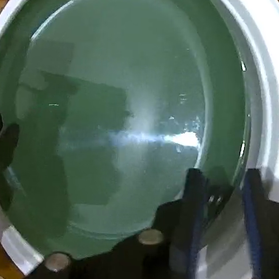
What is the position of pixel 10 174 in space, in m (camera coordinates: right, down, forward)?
(-0.087, 0.025, 0.191)

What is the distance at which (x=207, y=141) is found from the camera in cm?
13.4

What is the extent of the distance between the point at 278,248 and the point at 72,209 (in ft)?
0.401

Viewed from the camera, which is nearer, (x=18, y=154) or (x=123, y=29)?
(x=123, y=29)

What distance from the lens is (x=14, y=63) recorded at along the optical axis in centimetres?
19.4

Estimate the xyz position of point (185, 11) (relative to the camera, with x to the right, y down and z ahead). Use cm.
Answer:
(2.0, -6.2, 13.9)

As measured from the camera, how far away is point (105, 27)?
163 millimetres

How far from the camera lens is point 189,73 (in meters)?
0.140

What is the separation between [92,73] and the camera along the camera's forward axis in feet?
0.542

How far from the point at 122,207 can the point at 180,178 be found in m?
0.035

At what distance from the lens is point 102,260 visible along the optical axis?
81mm

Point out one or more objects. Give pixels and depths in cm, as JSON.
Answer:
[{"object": "green plate", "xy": [120, 79], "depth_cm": 15.7}]

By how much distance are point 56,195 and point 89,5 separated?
0.112 meters

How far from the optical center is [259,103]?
11.6 cm

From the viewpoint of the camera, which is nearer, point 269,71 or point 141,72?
point 269,71

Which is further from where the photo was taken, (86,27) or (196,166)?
(86,27)

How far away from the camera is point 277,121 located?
0.113 m
